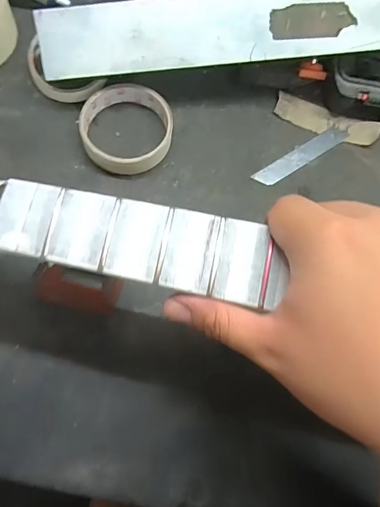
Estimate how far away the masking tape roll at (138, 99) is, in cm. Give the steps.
Opposite edges: (77, 127), (173, 127)
True size ≈ 8.8 cm
Size in the image = 173 - 77 = 96 px
Focal length ≈ 350 px
Distance = focal length · true size / size in the image = 350 · 8.8 / 96 = 32.1 cm
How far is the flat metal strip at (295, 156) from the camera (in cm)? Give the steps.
Opposite edges: (258, 182), (343, 130)
True size ≈ 9.5 cm
Size in the image = √((343 - 258)² + (182 - 130)²) = 100 px
Distance = focal length · true size / size in the image = 350 · 9.5 / 100 = 33.2 cm
